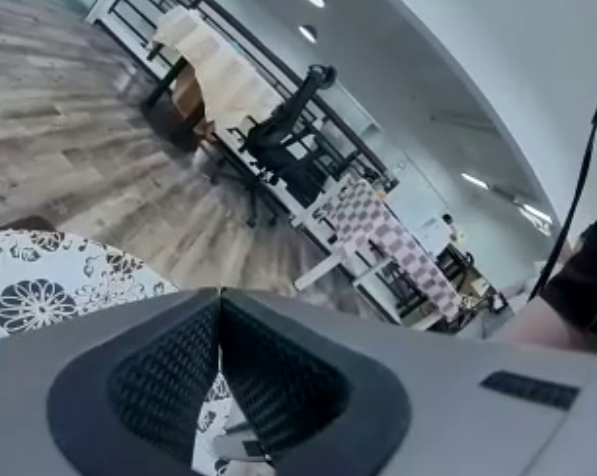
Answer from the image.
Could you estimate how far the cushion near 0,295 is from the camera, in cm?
Approx. 24.3 cm.
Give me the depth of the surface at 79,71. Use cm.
Approx. 126.5 cm.
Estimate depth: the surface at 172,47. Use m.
Approx. 1.249 m.
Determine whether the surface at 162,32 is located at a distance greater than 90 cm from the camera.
Yes.
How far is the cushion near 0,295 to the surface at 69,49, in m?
Approx. 1.995 m.
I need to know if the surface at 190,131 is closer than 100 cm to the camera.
No.
